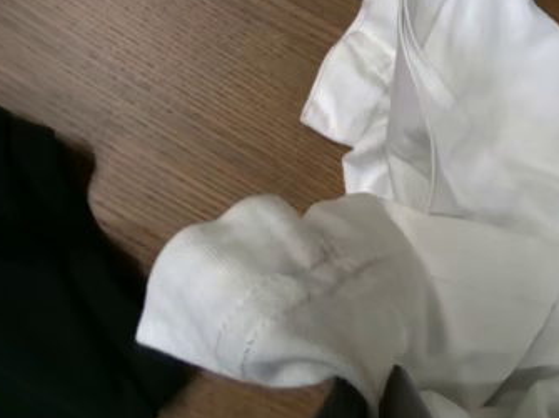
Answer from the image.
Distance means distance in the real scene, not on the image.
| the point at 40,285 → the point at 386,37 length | 15.6cm |
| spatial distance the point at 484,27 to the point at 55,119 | 16.9cm |
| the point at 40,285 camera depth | 21.0cm |
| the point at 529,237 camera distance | 20.4cm |
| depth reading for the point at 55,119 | 21.9cm |
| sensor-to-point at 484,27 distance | 20.5cm |
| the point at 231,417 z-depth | 22.3cm |
